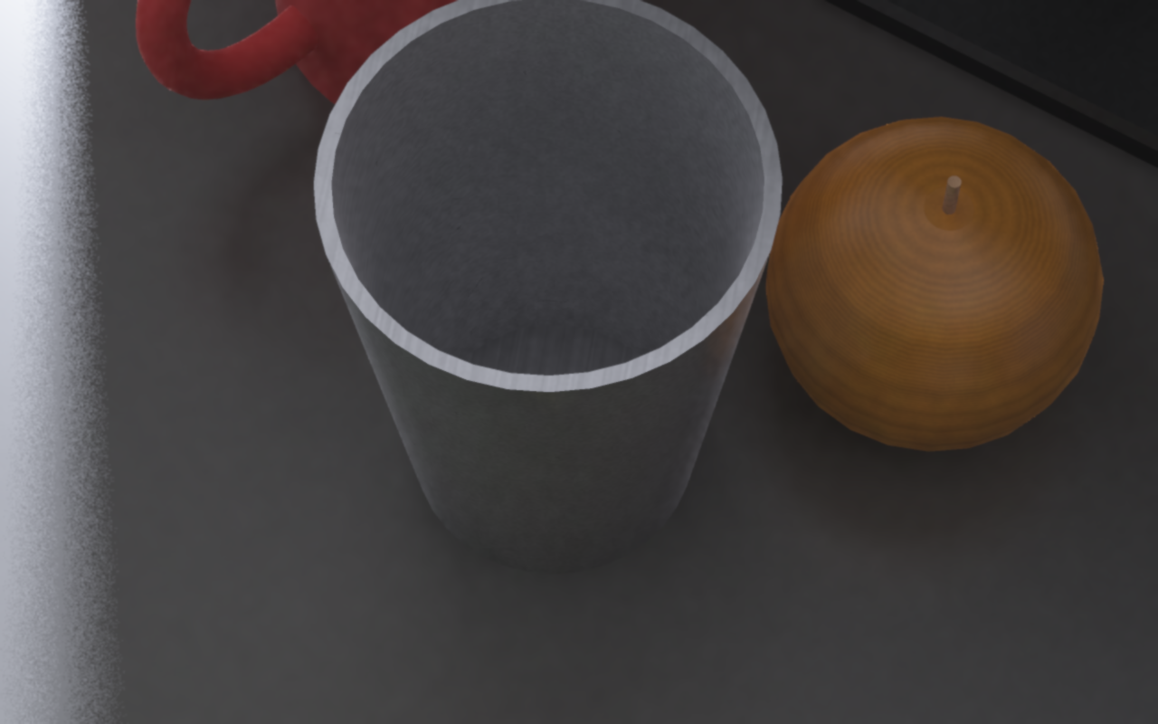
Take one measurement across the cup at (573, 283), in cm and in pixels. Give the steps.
True span ≈ 7.7 cm
Edges: (314, 191), (737, 342)
Span in pixels = √((737 − 314)² + (342 − 191)²) = 449 px
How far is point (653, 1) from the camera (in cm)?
68.7
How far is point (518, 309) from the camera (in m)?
0.642
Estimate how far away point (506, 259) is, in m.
0.626
